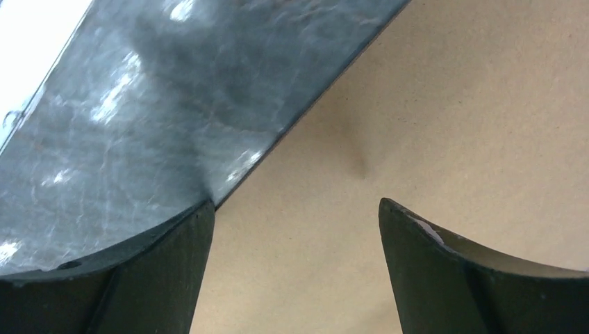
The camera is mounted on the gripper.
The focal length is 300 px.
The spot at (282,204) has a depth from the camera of 16cm.
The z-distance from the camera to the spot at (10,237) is 14cm.
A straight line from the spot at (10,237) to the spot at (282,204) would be 13cm long.
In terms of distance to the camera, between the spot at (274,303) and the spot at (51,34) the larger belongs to the spot at (274,303).
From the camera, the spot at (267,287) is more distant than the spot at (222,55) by 8cm.
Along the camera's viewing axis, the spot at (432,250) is 9cm out.
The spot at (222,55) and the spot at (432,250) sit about 10cm from each other.
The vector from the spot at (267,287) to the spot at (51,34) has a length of 17cm.
